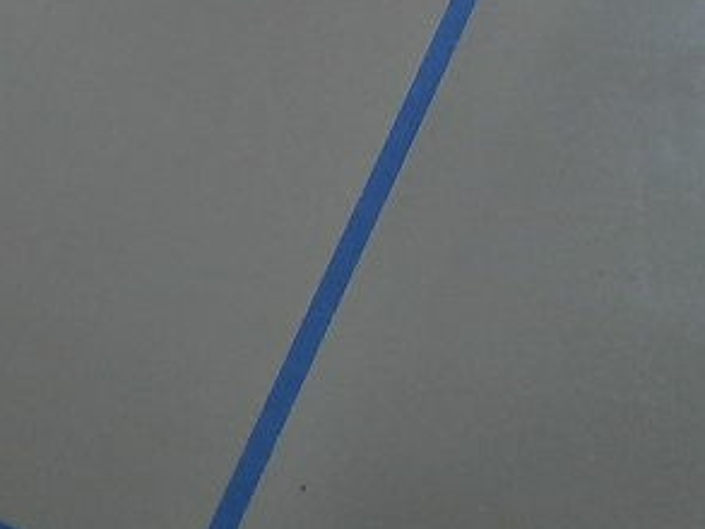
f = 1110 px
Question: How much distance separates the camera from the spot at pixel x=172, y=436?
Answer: 0.411 m.

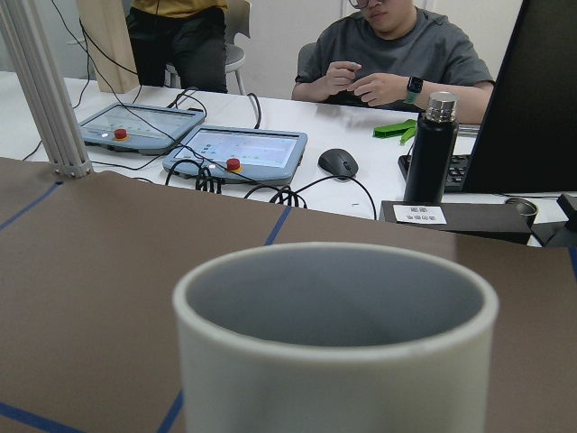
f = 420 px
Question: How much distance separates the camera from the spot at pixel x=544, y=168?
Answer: 0.599 m.

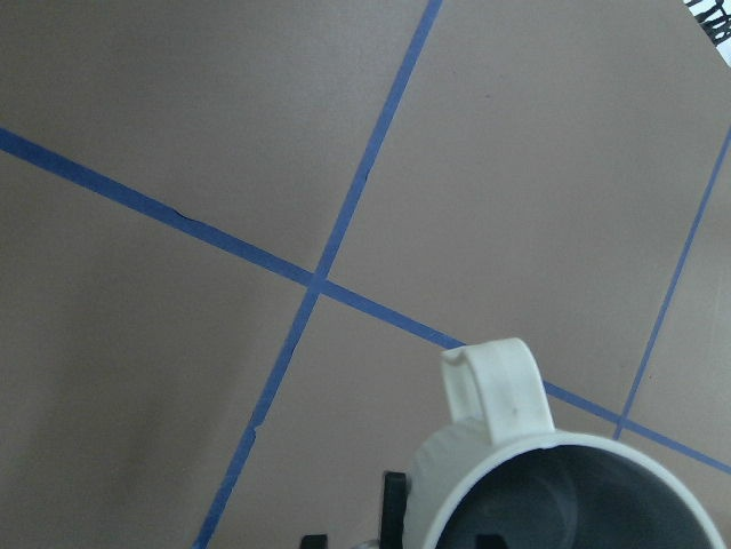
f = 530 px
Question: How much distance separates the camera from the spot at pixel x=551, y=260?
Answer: 0.470 m.

